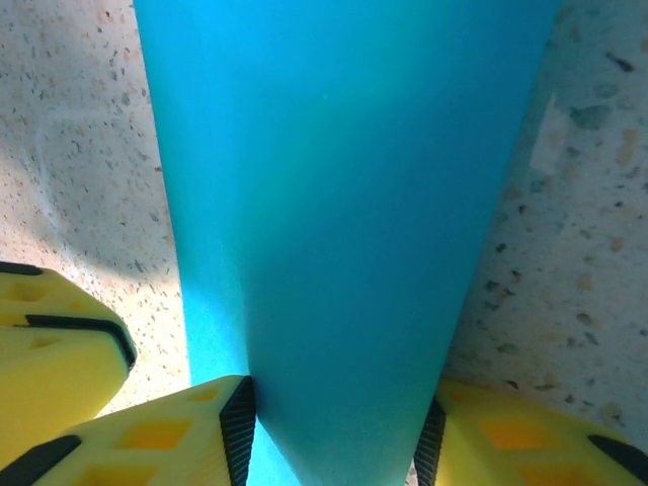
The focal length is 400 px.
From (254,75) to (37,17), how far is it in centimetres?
9.7

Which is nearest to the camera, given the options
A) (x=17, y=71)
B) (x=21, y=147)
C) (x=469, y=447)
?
(x=469, y=447)

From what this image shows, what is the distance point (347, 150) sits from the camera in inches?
2.63

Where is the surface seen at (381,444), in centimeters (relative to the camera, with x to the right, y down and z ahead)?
(1.2, 4.3, 8.5)

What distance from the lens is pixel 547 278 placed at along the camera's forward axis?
0.221 feet

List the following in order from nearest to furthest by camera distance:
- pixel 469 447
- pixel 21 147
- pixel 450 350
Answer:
pixel 469 447 → pixel 450 350 → pixel 21 147

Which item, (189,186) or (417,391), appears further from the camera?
(189,186)

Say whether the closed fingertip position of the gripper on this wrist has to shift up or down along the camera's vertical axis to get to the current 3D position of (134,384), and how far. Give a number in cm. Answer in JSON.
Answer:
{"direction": "down", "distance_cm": 3.0}

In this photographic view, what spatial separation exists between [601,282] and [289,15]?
6.6 centimetres

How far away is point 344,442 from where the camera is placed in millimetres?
90

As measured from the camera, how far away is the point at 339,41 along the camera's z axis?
61 millimetres

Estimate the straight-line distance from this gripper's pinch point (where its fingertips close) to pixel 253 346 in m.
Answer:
0.022

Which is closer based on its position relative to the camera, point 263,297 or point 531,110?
point 531,110

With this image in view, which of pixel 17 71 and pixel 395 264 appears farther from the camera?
pixel 17 71

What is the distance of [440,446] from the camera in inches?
2.81

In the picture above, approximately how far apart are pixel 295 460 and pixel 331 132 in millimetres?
83

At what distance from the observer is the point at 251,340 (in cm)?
9.9

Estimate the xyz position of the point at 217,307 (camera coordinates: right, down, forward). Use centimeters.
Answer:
(-3.0, 1.7, 11.1)

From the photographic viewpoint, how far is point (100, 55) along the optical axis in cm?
11.0

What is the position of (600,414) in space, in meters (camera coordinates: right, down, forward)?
(0.050, 0.030, 0.071)

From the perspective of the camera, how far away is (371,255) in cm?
7.1

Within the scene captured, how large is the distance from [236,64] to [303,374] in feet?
0.215

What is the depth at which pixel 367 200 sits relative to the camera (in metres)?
0.068

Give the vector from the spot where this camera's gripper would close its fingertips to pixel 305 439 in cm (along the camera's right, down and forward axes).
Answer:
(-0.6, 1.3, 0.4)

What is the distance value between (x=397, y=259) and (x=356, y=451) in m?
0.048

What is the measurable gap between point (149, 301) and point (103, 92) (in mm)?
73

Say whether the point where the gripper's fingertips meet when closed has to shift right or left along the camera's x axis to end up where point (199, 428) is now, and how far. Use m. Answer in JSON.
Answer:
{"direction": "left", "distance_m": 0.022}
